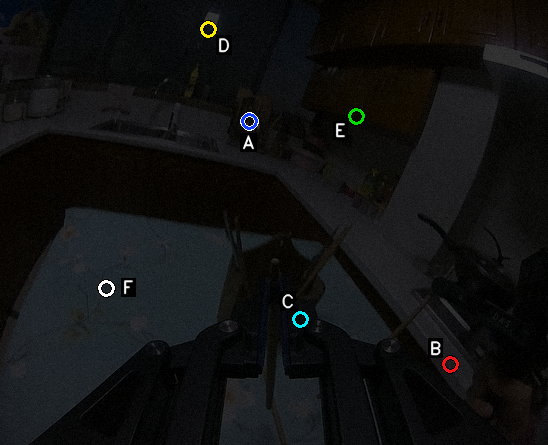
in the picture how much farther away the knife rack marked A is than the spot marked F around 1193 mm
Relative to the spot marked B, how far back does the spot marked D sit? around 1002 mm
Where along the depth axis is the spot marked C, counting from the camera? around 86 mm
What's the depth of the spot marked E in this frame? around 1188 mm
